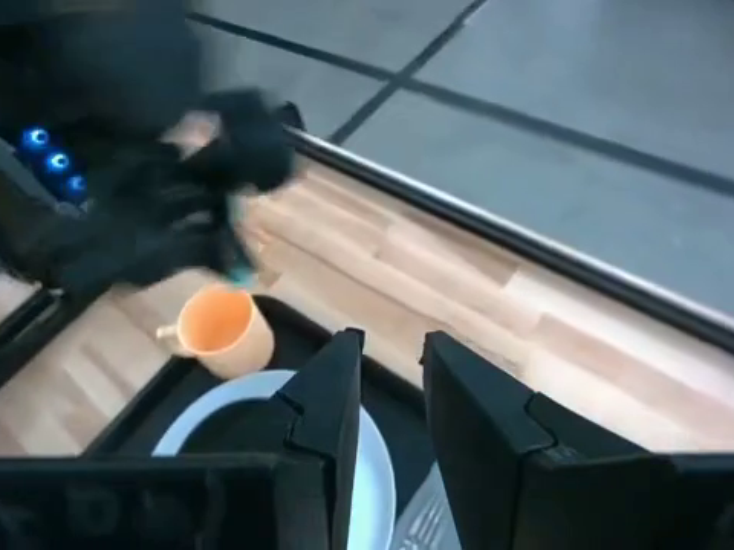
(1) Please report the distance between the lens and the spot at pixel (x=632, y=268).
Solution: 155.1 cm
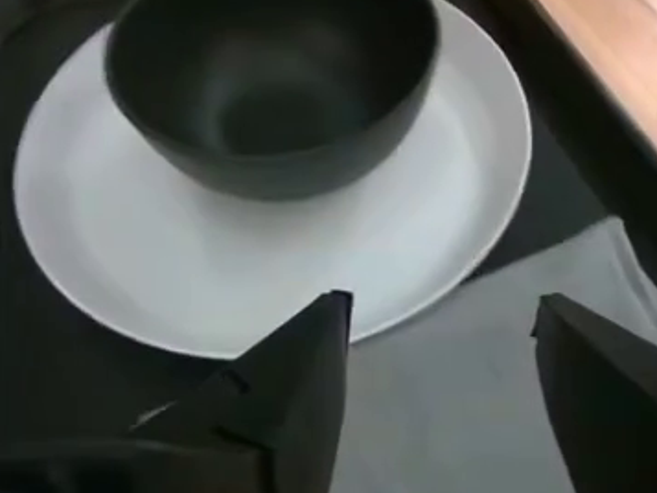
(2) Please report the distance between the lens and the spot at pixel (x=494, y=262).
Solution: 28.5 cm
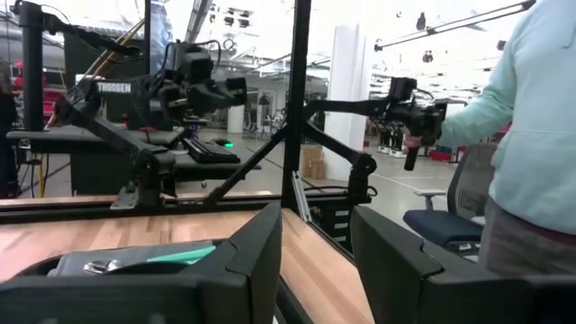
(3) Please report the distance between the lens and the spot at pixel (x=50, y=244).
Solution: 51.3 cm
